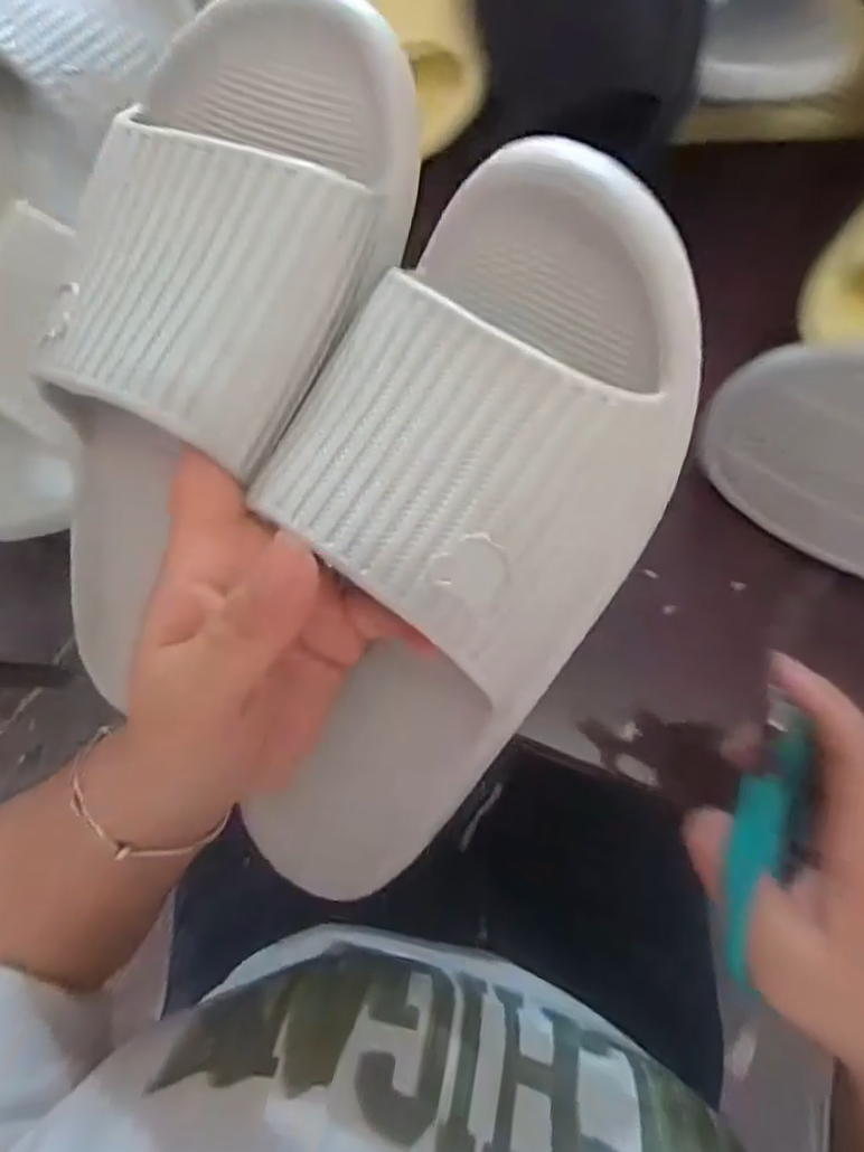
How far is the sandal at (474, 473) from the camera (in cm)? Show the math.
Endpoints: (651, 194), (249, 836)
Actual size ≈ 23.9 cm
Apparent size = √((651 − 249)² + (836 − 194)²) = 757 px
Focal length ≈ 670 px
Depth = focal length × actual size / apparent size = 670 × 23.9 / 757 = 21.2 cm
